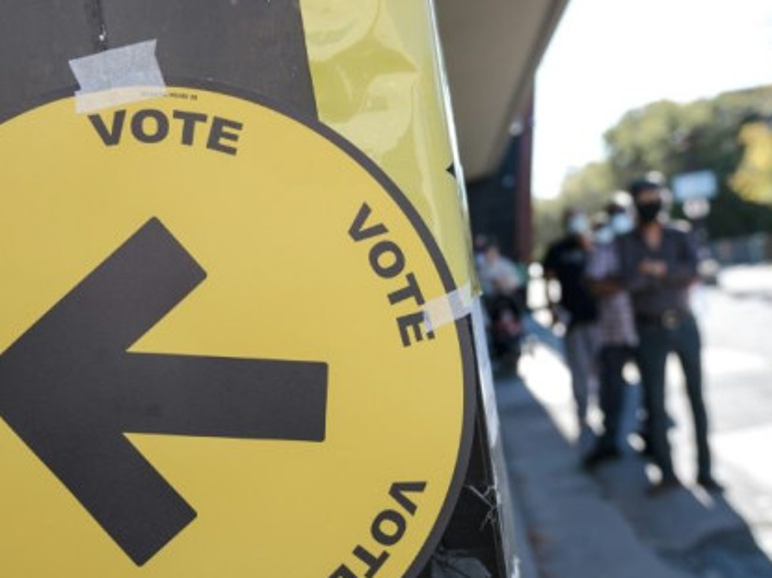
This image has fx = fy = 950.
Can you tell how far the round vote sticker is from the camera (mm)? A rough figure will do. Digits only. 460
So how long's the masking tape located at (x=118, y=77) (mm)? A rough figure will do. Digits only. 42
Looking at this photo, what's the depth of the masking tape located at (x=118, y=77) (mm)? A rough figure will do. Digits only. 453
